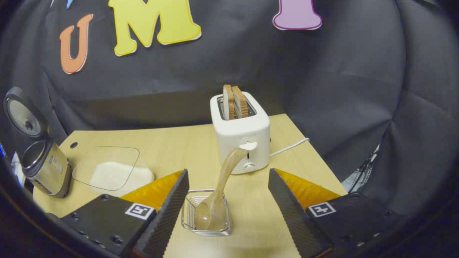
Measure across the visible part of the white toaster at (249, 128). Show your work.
Real span ~ 10.9 cm
Edge pixels: (216, 135), (270, 124)
Span in the image = sqrt((270 - 216)**2 + (135 - 124)**2) = 55 px
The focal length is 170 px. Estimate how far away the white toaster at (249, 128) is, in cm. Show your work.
Depth = focal length * real span / span in the image = 170 * 10.9 / 55 = 33.7 cm
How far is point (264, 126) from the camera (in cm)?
31.5
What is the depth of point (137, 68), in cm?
50.3
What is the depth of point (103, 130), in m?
0.698
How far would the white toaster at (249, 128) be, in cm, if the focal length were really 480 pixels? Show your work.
Depth = focal length * real span / span in the image = 480 * 10.9 / 55 = 95.1 cm
